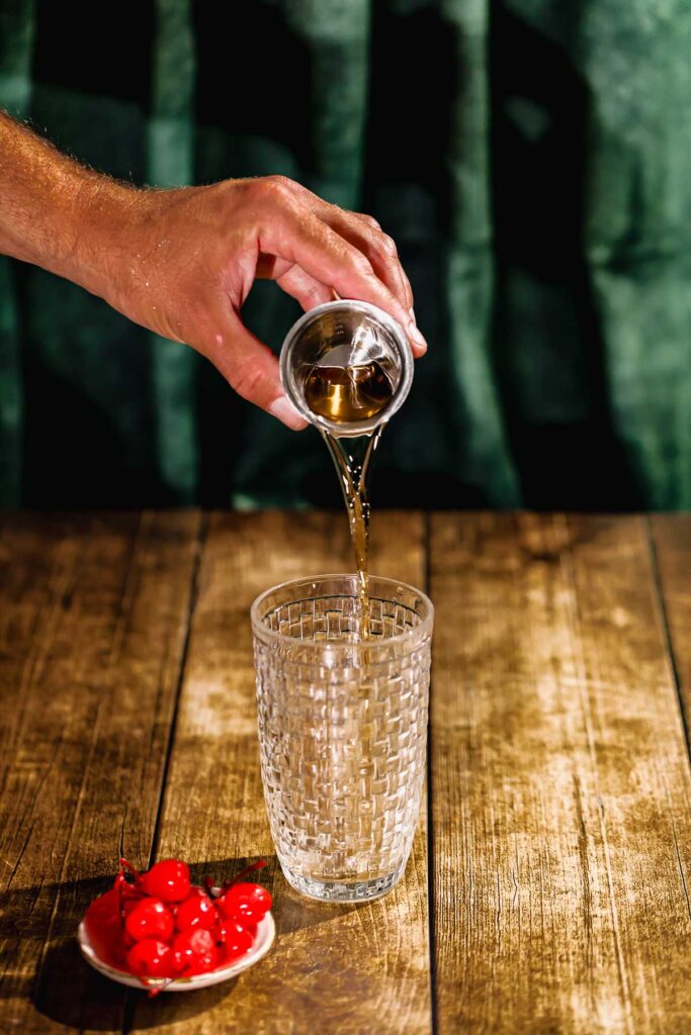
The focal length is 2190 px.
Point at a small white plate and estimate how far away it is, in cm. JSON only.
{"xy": [184, 981], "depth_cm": 85.7}
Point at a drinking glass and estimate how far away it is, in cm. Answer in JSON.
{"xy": [342, 730], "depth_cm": 90.0}
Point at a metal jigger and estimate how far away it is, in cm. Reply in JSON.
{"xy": [346, 349], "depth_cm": 92.6}
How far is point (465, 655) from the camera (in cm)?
118.2
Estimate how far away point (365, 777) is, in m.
0.905
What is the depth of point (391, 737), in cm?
90.5
